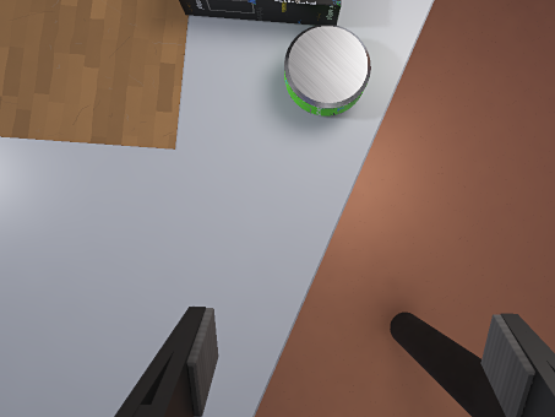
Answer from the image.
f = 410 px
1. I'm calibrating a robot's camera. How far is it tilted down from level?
86°
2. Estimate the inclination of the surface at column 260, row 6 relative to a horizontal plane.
90°
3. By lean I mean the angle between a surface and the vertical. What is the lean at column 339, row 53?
90°
